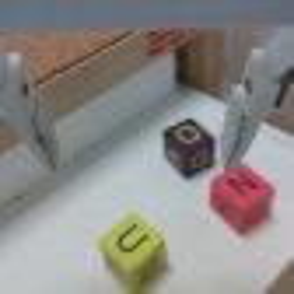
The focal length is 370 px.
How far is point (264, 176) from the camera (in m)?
0.331
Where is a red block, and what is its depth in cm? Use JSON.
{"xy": [236, 194], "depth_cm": 27.3}
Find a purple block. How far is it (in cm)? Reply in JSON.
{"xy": [187, 145], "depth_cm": 31.6}
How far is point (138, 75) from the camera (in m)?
0.381
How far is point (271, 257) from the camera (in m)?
0.276
